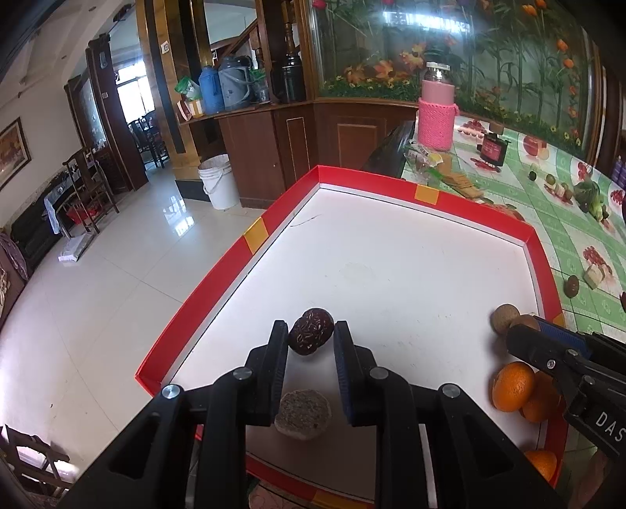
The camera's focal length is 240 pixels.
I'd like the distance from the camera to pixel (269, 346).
10 centimeters

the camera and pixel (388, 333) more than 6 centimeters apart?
yes

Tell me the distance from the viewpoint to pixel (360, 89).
104 centimeters

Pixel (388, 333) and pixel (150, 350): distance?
14 centimeters

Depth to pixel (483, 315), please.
14 centimeters

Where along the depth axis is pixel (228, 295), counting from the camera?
17 centimeters

